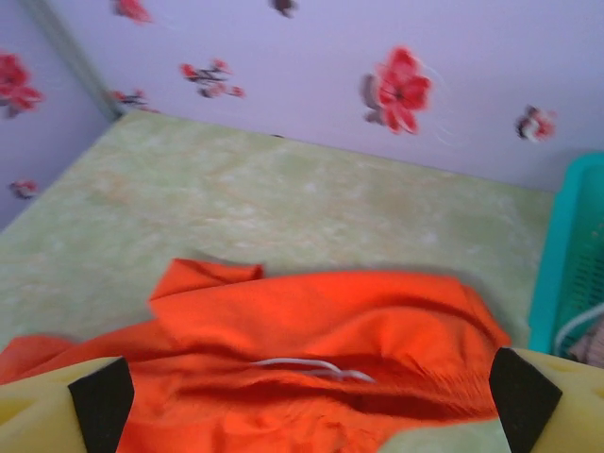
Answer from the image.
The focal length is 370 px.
Depth to pixel [186, 48], please. (in inches) 21.7 inches
Depth of pixel [356, 134] from the viewer, in inches? 21.0 inches
What distance separates pixel [327, 379] from pixel [356, 134], in inches? 13.6 inches
depth of pixel [270, 374]
(in inches) 12.5 inches
Camera-to-pixel [516, 252] range, in inches? 16.5 inches
which one is more distant pixel [362, 207] or pixel [77, 168] pixel [77, 168]
From the camera, how far is pixel [327, 379], in inches? 12.7 inches
Distance between pixel [186, 48] and pixel [270, 374] please
(in inches) 19.1 inches
